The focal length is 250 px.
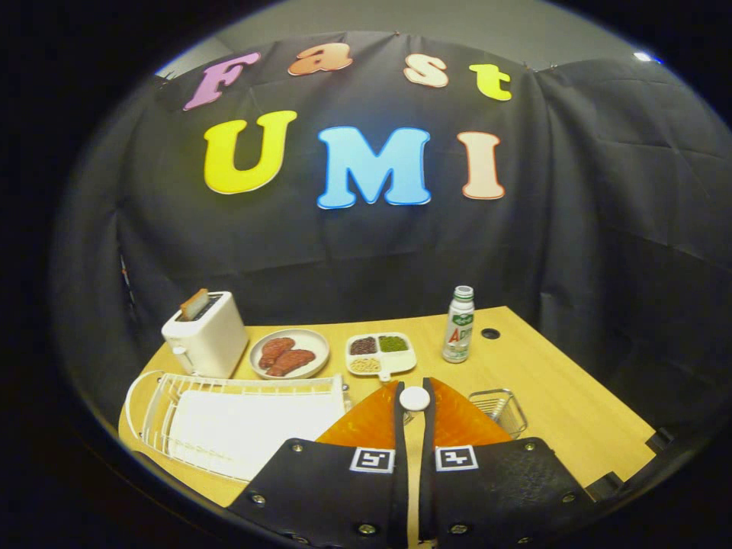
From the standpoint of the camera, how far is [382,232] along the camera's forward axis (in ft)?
2.599

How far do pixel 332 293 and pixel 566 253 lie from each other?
2.928 feet

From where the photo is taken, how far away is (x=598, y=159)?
21.04 inches

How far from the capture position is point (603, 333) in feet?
1.800

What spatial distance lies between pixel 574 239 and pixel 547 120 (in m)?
0.679

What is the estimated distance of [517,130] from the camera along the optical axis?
74.5cm

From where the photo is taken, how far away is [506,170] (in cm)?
79.1

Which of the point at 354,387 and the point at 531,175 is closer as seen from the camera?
the point at 354,387

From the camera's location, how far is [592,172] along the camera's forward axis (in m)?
0.575

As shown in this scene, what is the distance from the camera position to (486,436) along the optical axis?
0.069 metres

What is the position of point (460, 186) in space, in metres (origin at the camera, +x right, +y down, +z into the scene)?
(0.322, -0.367, 0.794)

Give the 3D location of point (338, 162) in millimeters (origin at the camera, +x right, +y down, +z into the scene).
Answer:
(-100, -398, 705)

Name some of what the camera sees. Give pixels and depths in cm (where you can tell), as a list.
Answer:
- dish rack (229,419)
- white spoon (414,398)
- wooden table (572,396): 30.7 cm

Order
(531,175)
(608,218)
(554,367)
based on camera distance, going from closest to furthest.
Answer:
(554,367)
(608,218)
(531,175)

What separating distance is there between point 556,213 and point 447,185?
488 millimetres

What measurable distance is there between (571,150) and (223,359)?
1.418 metres

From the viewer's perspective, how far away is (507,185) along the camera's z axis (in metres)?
0.805

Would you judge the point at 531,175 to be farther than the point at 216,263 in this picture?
Yes
